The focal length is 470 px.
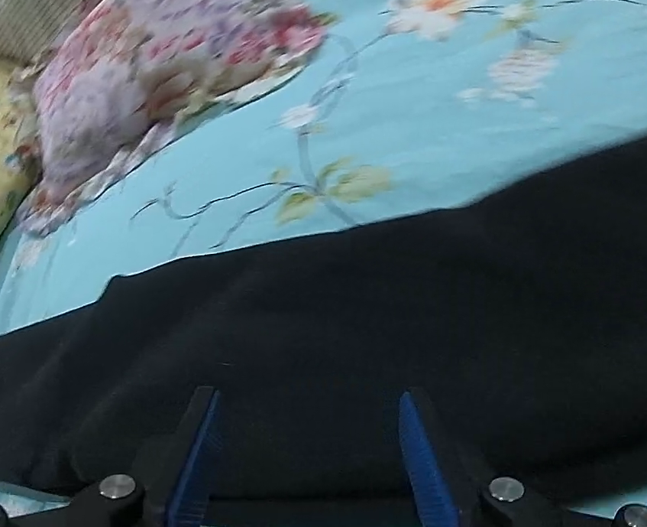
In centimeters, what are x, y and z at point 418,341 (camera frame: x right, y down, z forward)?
(3.8, 3.0, 18.1)

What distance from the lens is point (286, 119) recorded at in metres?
0.39

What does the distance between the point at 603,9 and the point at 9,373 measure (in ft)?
1.81

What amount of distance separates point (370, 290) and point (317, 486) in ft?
0.28

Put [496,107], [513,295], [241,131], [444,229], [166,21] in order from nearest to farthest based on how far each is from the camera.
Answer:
[513,295], [444,229], [496,107], [241,131], [166,21]

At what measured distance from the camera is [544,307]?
0.514 ft

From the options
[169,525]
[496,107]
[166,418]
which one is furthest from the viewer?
[496,107]

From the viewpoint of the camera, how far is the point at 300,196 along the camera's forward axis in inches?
12.40

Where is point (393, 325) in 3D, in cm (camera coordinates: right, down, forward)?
(2.9, 2.5, 19.1)

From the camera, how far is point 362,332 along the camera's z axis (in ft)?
0.65

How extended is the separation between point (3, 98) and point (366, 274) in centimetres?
72.0

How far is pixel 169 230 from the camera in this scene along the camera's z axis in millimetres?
384

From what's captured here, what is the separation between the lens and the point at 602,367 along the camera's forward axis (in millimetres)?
134

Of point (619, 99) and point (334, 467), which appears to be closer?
point (334, 467)

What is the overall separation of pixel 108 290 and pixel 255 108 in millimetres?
227

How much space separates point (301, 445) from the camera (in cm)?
18.0

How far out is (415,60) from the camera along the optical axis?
0.35m

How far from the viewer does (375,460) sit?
0.16m

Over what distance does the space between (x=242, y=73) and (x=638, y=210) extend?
425 mm

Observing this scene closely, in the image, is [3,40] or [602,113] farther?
[3,40]

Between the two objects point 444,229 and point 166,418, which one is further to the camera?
point 166,418

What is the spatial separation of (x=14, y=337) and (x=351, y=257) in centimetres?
33.9

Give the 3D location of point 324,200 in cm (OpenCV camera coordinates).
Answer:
(0.1, -4.0, 29.9)
